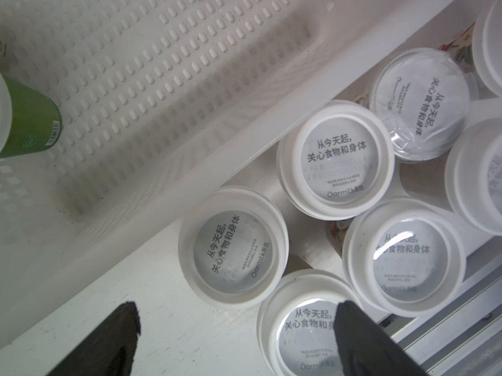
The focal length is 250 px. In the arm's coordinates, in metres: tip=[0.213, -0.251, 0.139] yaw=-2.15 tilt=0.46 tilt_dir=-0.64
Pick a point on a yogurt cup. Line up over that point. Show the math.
Yogurt cup: at (234, 240)
Spot straight below the gripper: (236, 255)
Offset right in the image ~ -0.001 m
Offset up in the image ~ 0.010 m
Image right, in the arm's axes = (cos(yaw), sin(yaw)) = (cos(-2.15), sin(-2.15)) = (-0.547, -0.837)
Image up, in the arm's axes = (-sin(yaw), cos(yaw)) = (0.837, -0.547)
Move = offset right * image right + offset up * image up = -0.001 * (-0.547, -0.837) + 0.010 * (0.837, -0.547) = (0.009, -0.005) m
New position = tip + move = (0.213, -0.251) + (0.009, -0.005) = (0.222, -0.256) m
Length of the move = sqrt(0.009**2 + (-0.005)**2) = 0.010 m
Lined up to begin with (within 0.02 m)? 0.010 < 0.02, so yes
